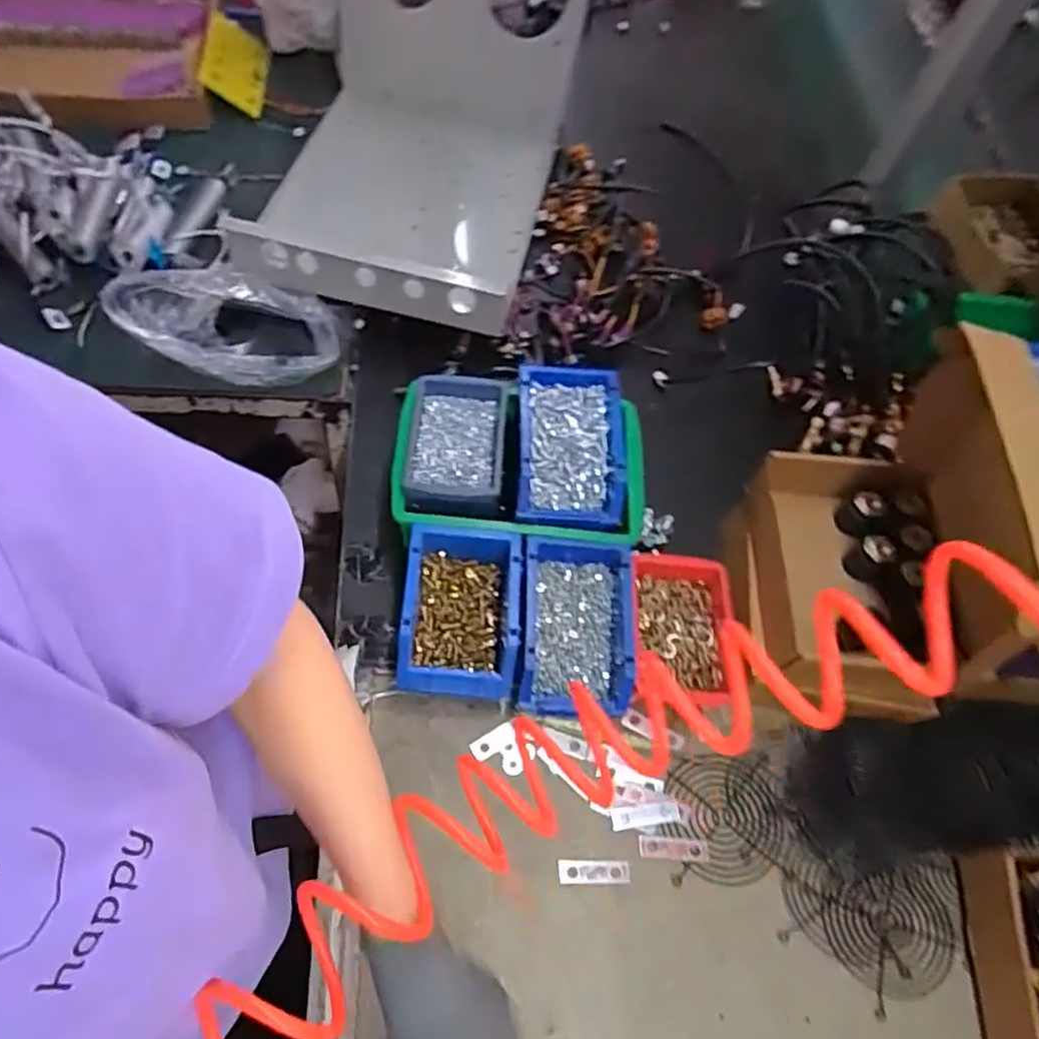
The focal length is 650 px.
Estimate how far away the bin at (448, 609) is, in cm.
62.6
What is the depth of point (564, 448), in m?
0.622
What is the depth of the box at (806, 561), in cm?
64.3
